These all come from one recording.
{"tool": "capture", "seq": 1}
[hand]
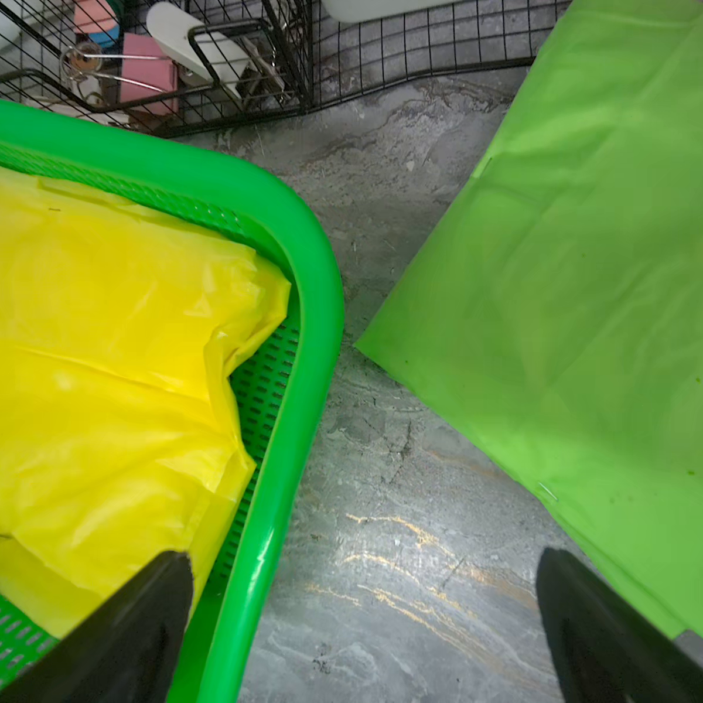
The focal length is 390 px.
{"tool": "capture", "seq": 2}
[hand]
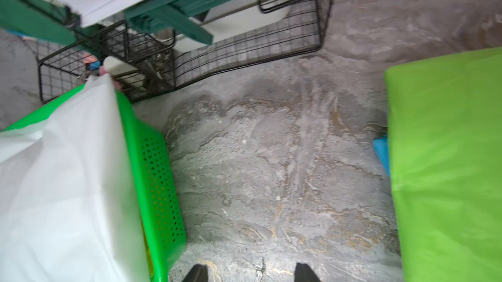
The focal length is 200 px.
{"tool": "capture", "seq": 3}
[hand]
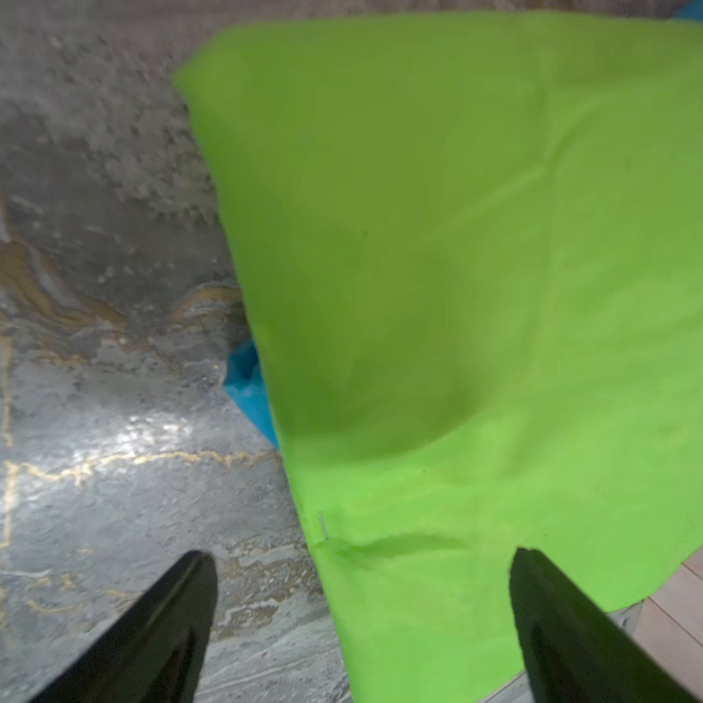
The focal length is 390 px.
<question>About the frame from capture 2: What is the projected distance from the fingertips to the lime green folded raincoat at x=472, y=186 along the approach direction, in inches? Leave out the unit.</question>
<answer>3.1</answer>
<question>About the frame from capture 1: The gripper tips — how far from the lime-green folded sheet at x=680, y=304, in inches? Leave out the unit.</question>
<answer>6.6</answer>
